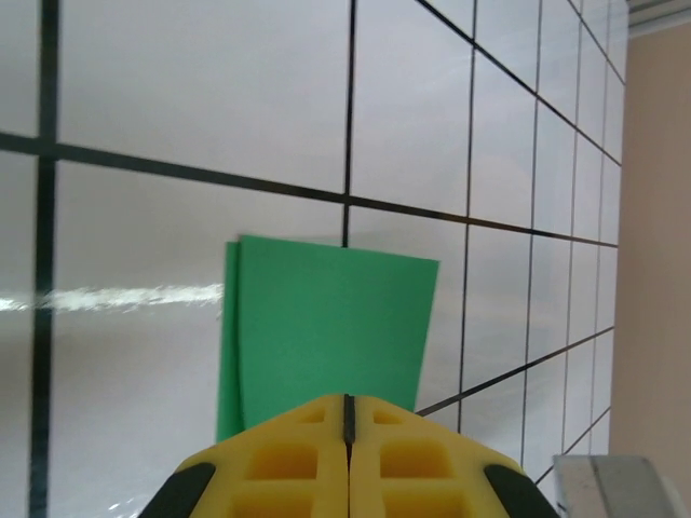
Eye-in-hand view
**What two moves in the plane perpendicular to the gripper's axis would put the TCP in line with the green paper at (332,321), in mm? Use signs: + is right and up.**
-6, -21

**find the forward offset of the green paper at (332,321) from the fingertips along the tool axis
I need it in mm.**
68

